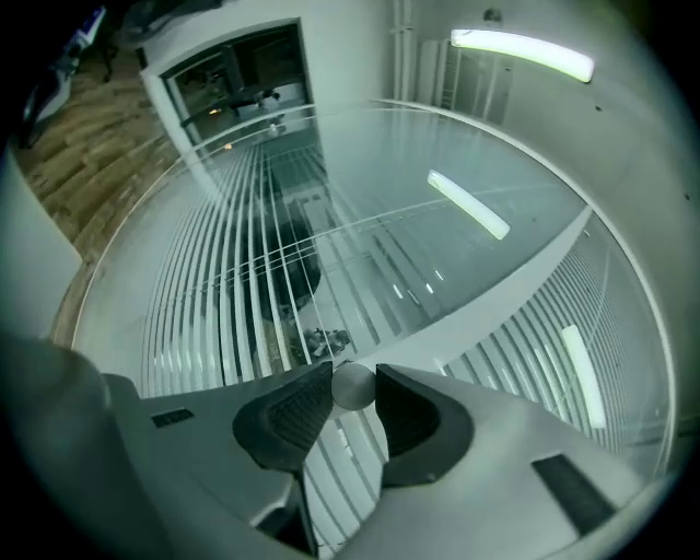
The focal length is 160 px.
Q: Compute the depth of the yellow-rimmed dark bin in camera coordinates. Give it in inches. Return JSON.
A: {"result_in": null}
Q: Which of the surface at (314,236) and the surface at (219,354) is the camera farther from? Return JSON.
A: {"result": "surface at (314,236)"}
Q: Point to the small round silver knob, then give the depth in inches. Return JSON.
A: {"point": [352, 386], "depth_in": 3.9}
